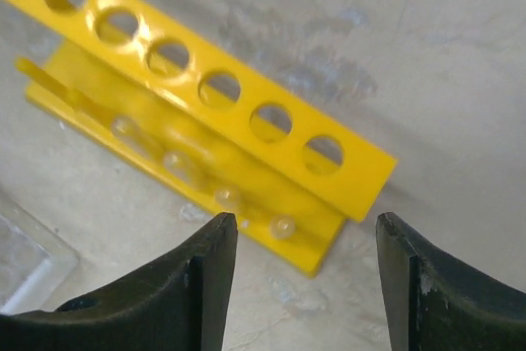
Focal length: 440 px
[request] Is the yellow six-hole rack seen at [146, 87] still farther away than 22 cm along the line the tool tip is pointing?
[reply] Nope
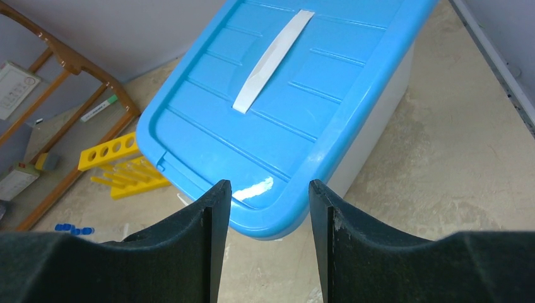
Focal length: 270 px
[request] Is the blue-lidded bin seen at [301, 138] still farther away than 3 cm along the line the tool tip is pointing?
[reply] Yep
